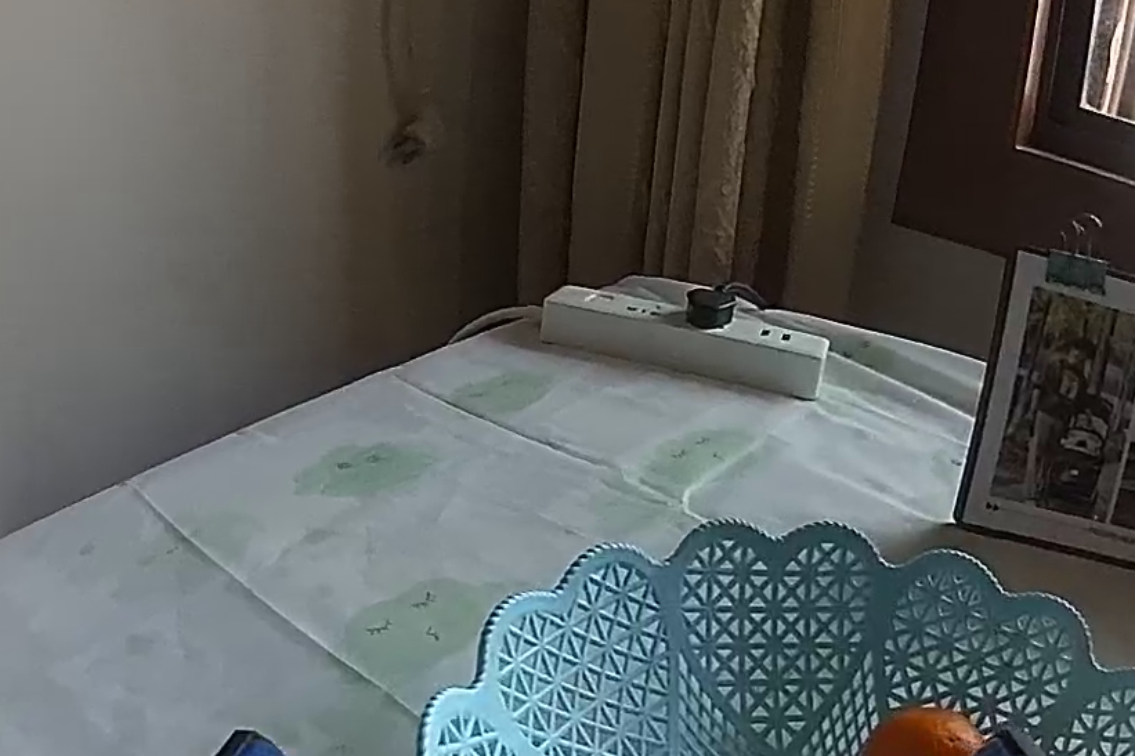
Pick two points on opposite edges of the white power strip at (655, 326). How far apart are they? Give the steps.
Real span ≈ 18.5 cm
Opposite edges: (545, 302), (824, 363)
Span in pixels = √((824 - 545)² + (363 - 302)²) = 286 px
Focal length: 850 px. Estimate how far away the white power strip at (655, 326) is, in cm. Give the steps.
Distance from the camera = focal length × real span / span in pixels = 850 × 18.5 / 286 = 55.0 cm
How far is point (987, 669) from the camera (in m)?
0.26
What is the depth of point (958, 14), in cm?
70.8
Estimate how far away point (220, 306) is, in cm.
66.6
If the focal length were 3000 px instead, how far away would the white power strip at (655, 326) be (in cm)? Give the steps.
Distance from the camera = focal length × real span / span in pixels = 3000 × 18.5 / 286 = 194.1 cm
